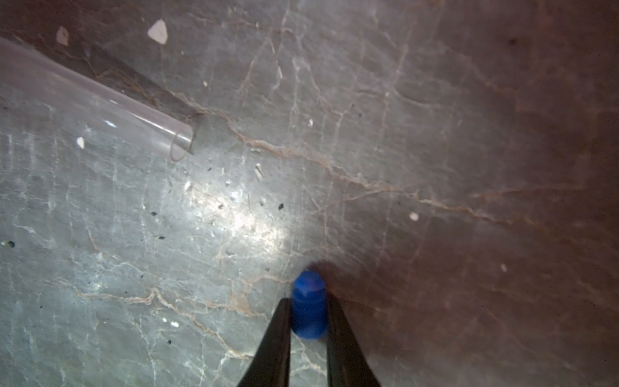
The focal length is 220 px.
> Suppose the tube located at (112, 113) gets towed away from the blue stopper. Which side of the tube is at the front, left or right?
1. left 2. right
1.
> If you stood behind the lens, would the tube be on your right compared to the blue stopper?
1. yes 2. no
2.
